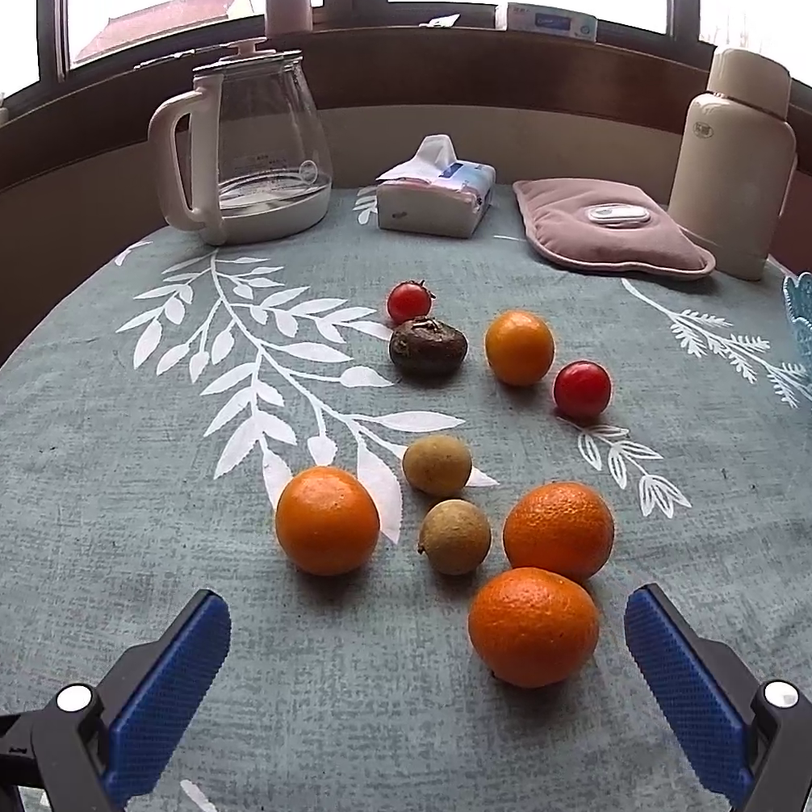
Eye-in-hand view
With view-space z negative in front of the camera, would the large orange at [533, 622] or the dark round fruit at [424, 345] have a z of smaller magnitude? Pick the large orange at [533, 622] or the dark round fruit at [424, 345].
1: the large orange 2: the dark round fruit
1: the large orange
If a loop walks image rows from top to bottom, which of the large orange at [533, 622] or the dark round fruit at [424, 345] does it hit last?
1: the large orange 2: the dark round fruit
1: the large orange
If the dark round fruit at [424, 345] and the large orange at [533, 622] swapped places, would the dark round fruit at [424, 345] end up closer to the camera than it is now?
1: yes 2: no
1: yes
